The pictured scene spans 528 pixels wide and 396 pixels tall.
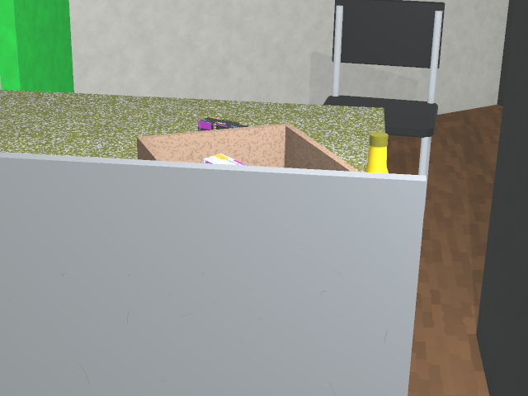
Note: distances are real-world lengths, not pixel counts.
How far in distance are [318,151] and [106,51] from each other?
8.247 feet

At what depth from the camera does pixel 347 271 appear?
1075 mm

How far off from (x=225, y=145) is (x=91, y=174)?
630 mm

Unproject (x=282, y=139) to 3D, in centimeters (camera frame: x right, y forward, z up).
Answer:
(3.6, 171.8, 11.3)

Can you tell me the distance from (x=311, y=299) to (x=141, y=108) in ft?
4.80

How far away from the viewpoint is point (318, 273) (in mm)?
1080

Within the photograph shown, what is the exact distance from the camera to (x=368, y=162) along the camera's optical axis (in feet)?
4.81

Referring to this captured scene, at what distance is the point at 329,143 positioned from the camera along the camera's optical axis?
2187 millimetres

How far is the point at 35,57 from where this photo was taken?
2.96 metres

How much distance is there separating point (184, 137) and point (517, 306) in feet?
3.10

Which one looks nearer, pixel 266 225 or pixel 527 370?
pixel 266 225

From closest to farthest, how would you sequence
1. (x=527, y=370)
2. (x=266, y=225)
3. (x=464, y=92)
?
(x=266, y=225), (x=527, y=370), (x=464, y=92)

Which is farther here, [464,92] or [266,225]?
[464,92]

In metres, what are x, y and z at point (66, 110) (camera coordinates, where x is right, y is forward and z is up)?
(-0.532, 2.414, 0.235)

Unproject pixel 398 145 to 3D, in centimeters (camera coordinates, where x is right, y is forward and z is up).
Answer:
(68.1, 454.8, 26.6)

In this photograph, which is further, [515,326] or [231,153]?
[515,326]

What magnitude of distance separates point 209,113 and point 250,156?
0.74 meters

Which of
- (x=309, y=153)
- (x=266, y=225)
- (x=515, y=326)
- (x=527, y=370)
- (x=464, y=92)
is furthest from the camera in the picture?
(x=464, y=92)

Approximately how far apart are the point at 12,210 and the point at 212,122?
0.69 metres

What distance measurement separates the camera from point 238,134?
168.0cm

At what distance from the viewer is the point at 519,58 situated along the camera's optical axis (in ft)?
7.45

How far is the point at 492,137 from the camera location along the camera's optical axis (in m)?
4.72

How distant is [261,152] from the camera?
1.71 m
